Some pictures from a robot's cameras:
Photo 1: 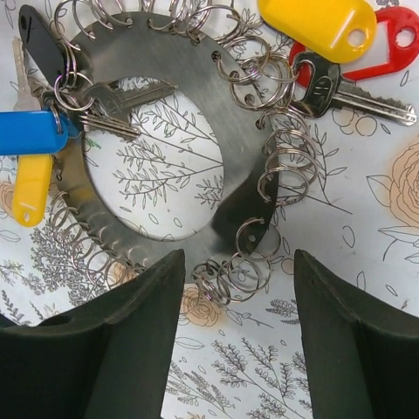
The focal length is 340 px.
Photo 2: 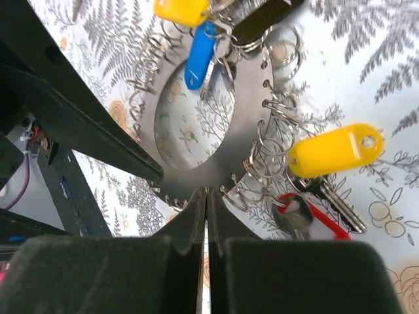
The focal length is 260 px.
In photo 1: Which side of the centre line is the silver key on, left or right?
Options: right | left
left
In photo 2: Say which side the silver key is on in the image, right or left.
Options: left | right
right
